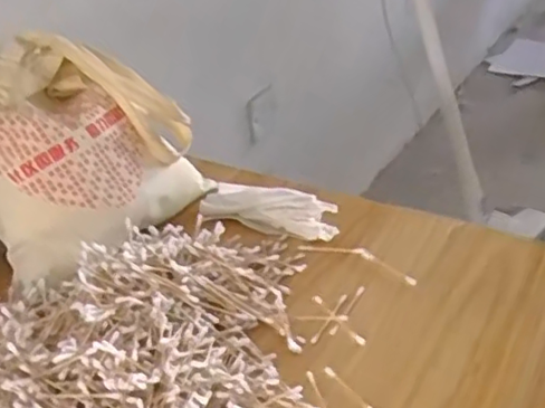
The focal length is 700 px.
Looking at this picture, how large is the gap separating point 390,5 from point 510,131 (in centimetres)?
66.8

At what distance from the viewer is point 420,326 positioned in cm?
67.4

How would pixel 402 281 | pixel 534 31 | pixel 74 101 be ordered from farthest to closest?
pixel 534 31
pixel 74 101
pixel 402 281

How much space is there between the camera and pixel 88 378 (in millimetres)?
594

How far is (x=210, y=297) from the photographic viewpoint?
69.0 cm

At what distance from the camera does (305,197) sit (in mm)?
814

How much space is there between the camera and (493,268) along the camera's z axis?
2.377 ft

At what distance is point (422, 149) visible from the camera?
5.877ft

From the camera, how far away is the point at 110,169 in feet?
2.52

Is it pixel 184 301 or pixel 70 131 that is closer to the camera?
pixel 184 301

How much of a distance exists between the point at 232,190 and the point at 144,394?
35.6 centimetres

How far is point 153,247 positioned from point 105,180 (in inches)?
4.16

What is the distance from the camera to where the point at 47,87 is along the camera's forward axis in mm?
808

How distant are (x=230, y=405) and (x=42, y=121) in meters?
0.35

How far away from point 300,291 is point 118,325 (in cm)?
19.7

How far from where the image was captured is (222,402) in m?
0.59

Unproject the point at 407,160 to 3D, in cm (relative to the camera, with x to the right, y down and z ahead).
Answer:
(34.5, -11.2, 181.6)

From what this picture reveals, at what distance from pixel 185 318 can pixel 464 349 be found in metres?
0.26

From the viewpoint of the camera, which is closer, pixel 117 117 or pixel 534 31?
pixel 117 117

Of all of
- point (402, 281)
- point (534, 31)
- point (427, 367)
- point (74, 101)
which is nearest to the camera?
point (427, 367)

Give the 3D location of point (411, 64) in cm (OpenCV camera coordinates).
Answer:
(27.2, -27.3, 138.4)

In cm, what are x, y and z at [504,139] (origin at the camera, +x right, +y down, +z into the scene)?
(58.7, -16.4, 179.8)

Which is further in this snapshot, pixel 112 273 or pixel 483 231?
pixel 483 231
